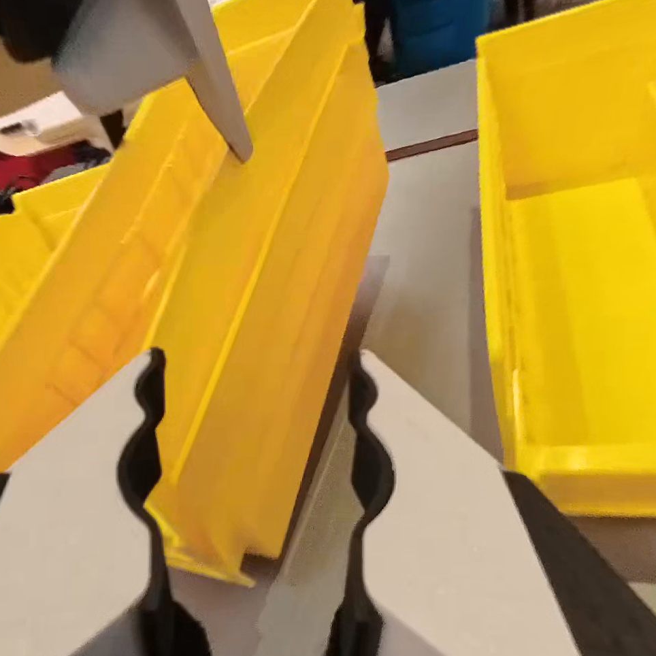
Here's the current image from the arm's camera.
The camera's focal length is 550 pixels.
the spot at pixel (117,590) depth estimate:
6.5 centimetres.
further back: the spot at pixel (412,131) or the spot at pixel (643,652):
The spot at pixel (412,131).
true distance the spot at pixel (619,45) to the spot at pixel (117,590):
41.6 centimetres.
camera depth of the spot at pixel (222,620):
23.6 centimetres.
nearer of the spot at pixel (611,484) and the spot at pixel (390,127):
The spot at pixel (611,484).
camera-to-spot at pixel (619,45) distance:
37.8 centimetres.
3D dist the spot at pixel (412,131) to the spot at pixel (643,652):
54.1 centimetres.
